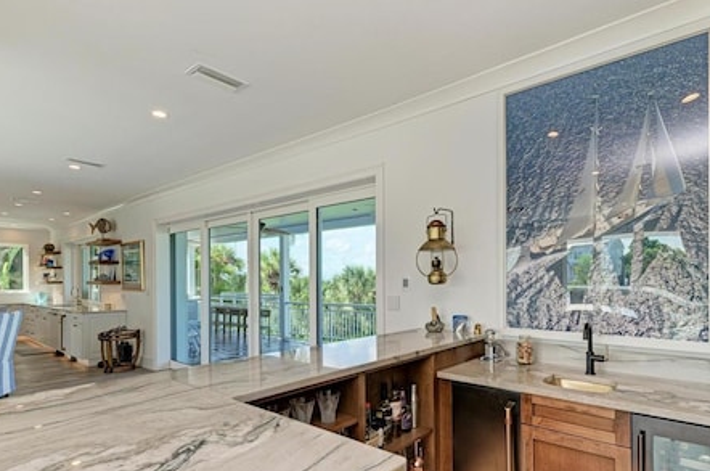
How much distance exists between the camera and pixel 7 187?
19.3 feet

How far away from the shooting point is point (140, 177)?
5385mm

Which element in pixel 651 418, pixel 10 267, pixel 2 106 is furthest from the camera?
pixel 10 267

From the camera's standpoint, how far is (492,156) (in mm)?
2729

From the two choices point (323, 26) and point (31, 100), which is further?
point (31, 100)

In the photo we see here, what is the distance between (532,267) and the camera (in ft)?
8.05

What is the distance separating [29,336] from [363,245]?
9685mm

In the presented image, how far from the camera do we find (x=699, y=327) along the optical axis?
1.86 metres

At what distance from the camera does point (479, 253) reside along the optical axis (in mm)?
2721

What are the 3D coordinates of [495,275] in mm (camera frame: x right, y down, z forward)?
(935, 274, 2617)

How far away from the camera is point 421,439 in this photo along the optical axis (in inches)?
84.5

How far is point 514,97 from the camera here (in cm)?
267

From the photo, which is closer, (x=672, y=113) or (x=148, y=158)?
(x=672, y=113)

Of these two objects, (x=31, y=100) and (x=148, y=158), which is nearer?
(x=31, y=100)

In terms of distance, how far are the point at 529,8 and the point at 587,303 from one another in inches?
61.8

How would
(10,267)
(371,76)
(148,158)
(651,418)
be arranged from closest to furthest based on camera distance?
(651,418) < (371,76) < (148,158) < (10,267)

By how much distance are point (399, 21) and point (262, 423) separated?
201 cm

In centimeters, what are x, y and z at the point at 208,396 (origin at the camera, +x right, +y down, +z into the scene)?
(-50, 56, 138)

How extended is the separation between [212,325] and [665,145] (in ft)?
17.0

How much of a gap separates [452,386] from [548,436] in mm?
543

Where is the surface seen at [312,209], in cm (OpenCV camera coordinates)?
(-41, -23, 413)

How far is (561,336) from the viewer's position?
7.50 ft

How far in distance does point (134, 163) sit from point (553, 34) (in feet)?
14.0
